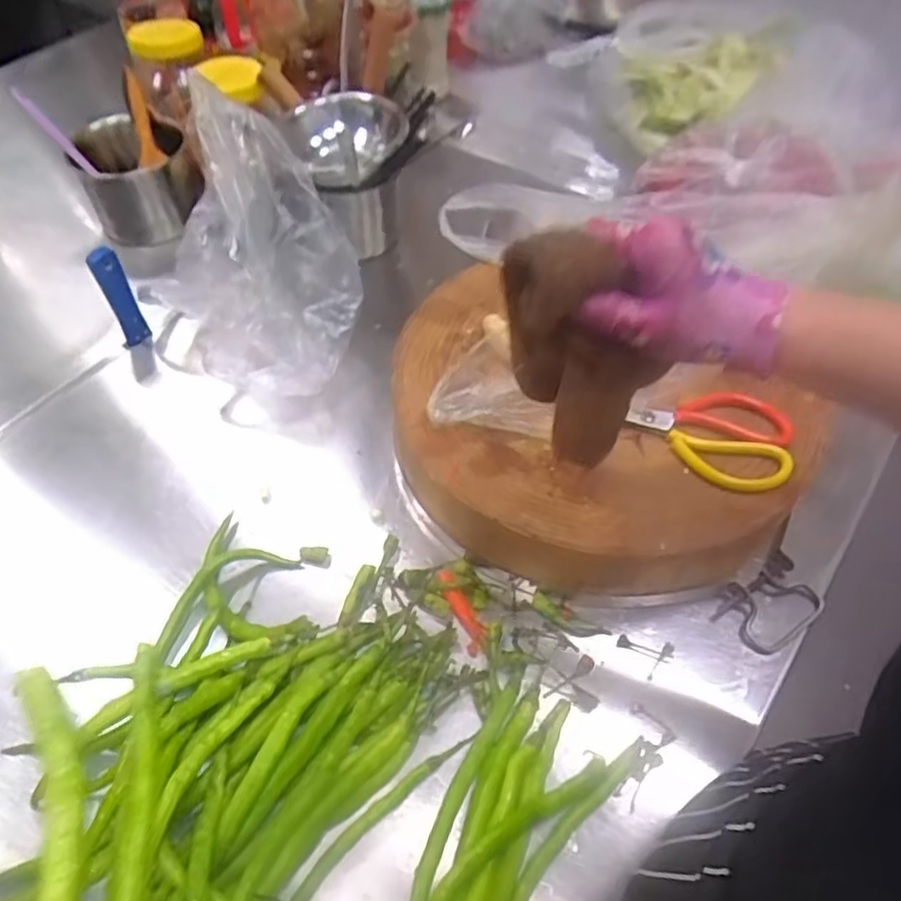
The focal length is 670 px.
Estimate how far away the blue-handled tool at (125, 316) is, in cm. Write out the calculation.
Edge pixels: (96, 247), (152, 375)
Physical size across the view ≈ 16.6 cm
Apparent size = √((152 − 96)² + (375 − 247)²) = 140 px
Depth = focal length × physical size / apparent size = 670 × 16.6 / 140 = 79.4 cm
